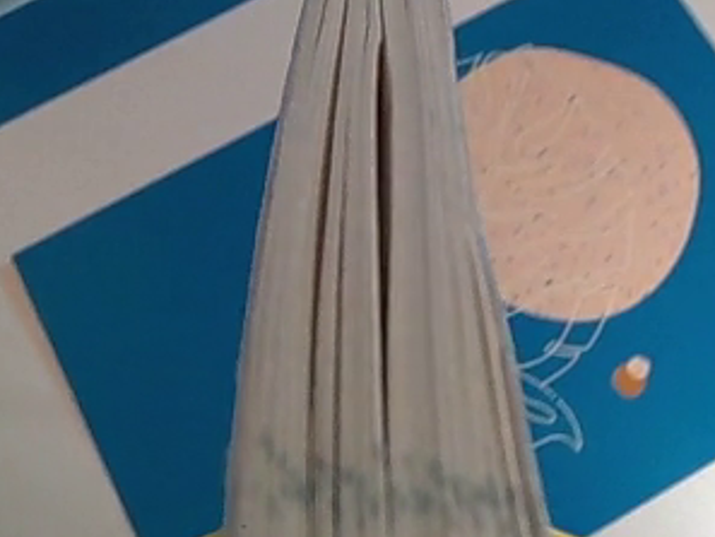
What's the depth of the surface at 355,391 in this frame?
The surface at 355,391 sits about 62 mm away.
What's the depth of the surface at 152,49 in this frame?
The surface at 152,49 sits about 825 mm away.
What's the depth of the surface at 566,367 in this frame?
The surface at 566,367 sits about 760 mm away.
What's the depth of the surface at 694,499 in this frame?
The surface at 694,499 sits about 737 mm away.
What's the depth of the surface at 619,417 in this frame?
The surface at 619,417 sits about 751 mm away.
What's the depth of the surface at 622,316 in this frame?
The surface at 622,316 sits about 766 mm away.
